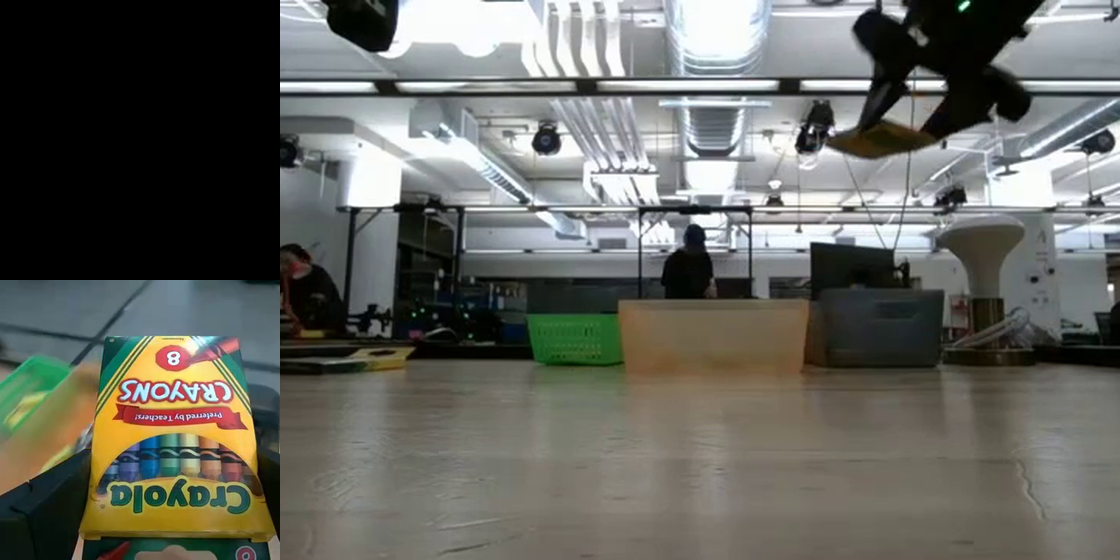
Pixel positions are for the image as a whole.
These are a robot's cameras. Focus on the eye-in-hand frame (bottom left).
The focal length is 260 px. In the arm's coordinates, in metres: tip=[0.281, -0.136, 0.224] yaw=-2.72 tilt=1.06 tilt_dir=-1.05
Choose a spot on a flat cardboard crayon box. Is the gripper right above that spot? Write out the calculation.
Flat cardboard crayon box: at (172, 436)
Where the gripper would land: (178, 462)
Error right in the image ≈ -0.001 m
Error up in the image ≈ 0.004 m
Image right, in the arm's axes = (cos(yaw), sin(yaw)) = (cos(-2.72), sin(-2.72)) = (-0.912, -0.409)
Image up, in the arm's axes = (-sin(yaw), cos(yaw)) = (0.409, -0.912)
Move = error right · image right + error up · image up = -0.001 · (-0.912, -0.409) + 0.004 · (0.409, -0.912) = (0.003, -0.003) m
Goal = tip + move = (0.281, -0.136) + (0.003, -0.003) = (0.284, -0.139) m
Distance to move = √(0.003² + (-0.003)²) = 0.004 m
Lined up (within 0.02 m)? 0.004 < 0.02, so yes
